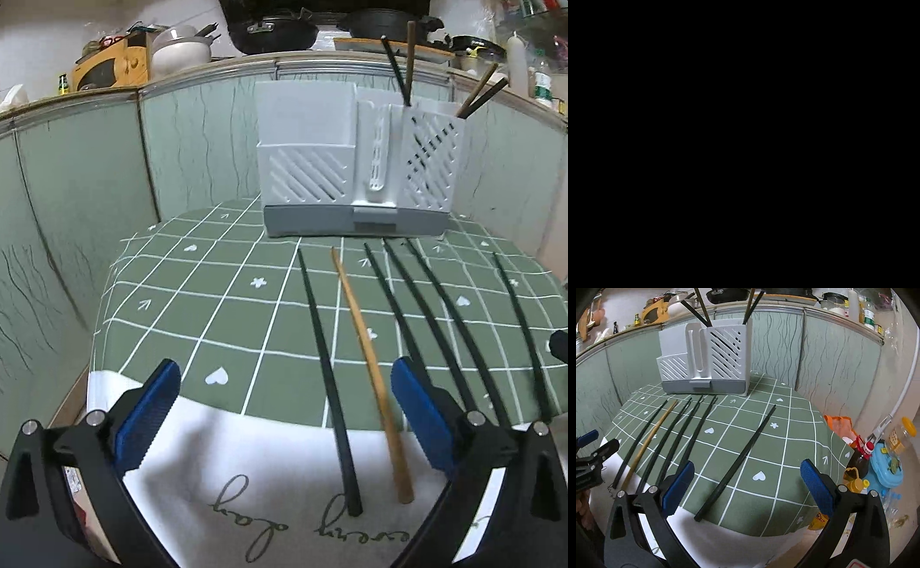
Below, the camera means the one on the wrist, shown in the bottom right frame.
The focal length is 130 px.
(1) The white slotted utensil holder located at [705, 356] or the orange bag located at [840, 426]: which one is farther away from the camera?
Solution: the orange bag
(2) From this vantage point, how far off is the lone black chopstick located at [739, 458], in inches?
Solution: around 7 in
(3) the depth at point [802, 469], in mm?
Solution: around 112 mm
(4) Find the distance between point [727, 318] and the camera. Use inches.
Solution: around 20 in
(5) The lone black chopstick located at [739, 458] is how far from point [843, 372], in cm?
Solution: around 64 cm
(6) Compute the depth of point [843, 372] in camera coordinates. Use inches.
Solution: around 19 in
